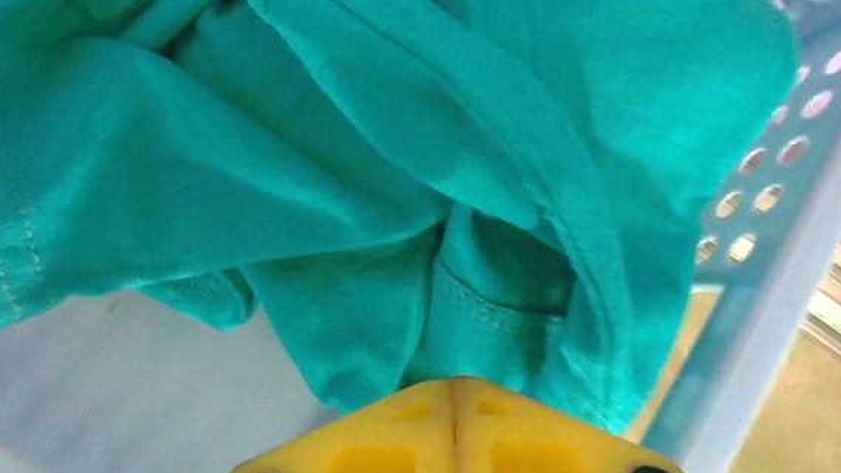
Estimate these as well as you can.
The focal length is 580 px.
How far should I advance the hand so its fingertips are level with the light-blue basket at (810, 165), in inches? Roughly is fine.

2

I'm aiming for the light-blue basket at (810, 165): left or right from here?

right

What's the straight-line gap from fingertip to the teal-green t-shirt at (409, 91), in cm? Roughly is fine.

5

